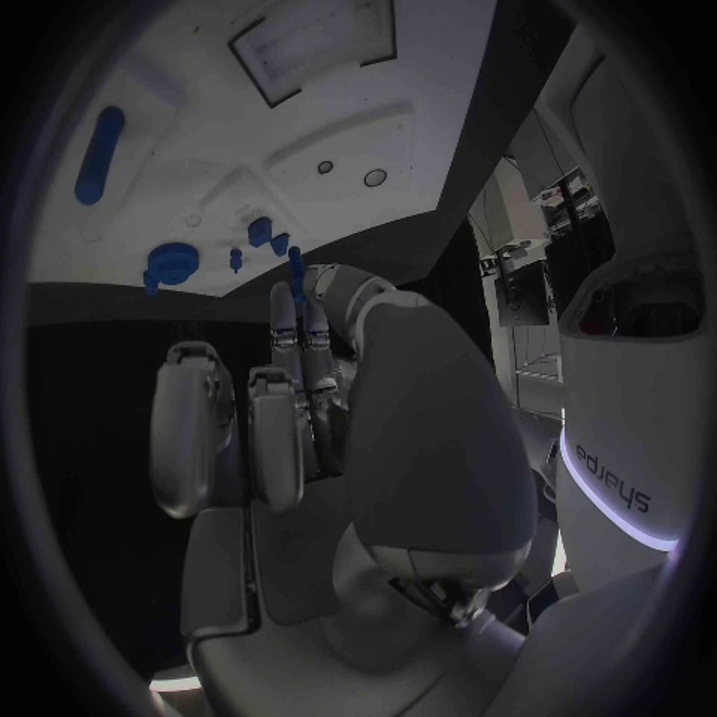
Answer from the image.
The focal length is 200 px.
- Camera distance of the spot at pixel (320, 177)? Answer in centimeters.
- 14.4 centimeters
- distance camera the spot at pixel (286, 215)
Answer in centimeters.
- 18.2 centimeters
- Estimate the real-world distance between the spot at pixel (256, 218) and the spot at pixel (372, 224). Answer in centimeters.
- 15.8 centimeters
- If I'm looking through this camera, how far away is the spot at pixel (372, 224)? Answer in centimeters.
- 25.8 centimeters
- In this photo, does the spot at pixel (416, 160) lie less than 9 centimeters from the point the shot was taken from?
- No
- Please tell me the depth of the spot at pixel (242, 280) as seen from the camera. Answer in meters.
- 0.301 meters
